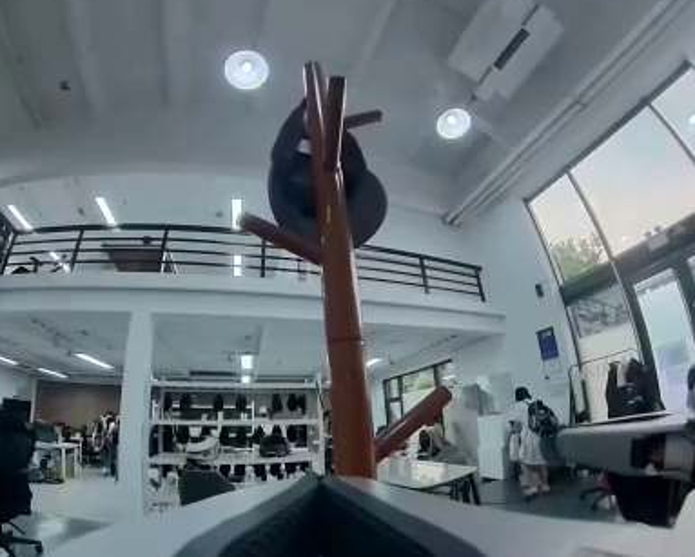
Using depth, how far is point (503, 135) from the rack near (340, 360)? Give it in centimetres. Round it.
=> The distance is about 554 centimetres.
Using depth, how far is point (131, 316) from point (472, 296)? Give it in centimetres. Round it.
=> The distance is about 518 centimetres.
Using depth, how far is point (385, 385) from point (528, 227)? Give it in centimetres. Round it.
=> The distance is about 455 centimetres.
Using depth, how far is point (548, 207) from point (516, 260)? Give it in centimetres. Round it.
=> The distance is about 108 centimetres.
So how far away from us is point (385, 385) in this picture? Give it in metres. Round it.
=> The depth is 6.37 metres.
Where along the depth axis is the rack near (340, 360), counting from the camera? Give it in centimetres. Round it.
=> About 21 centimetres from the camera.
